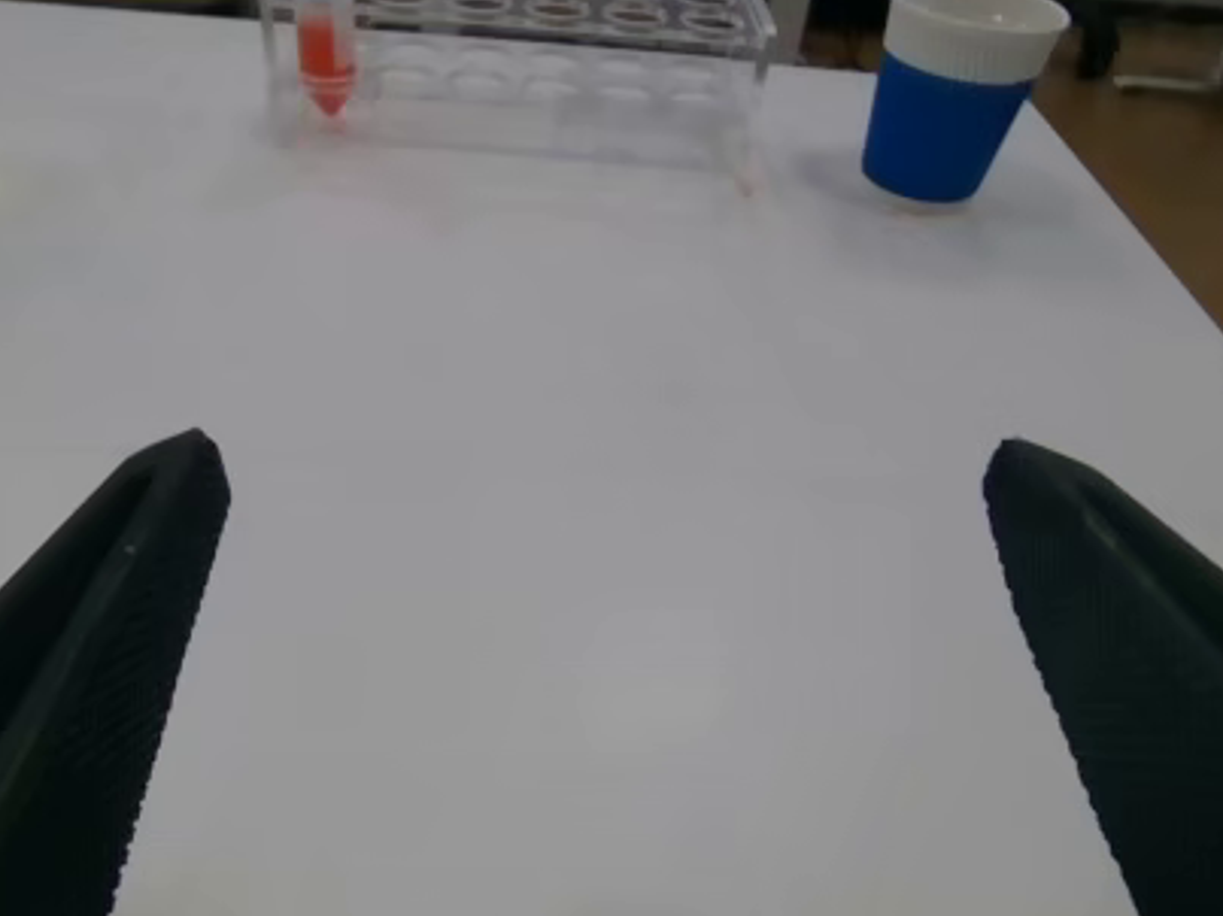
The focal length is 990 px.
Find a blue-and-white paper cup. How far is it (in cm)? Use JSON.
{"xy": [975, 28], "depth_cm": 41.4}
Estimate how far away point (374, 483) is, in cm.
32.4
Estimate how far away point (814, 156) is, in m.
0.524
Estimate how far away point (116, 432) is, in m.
0.333
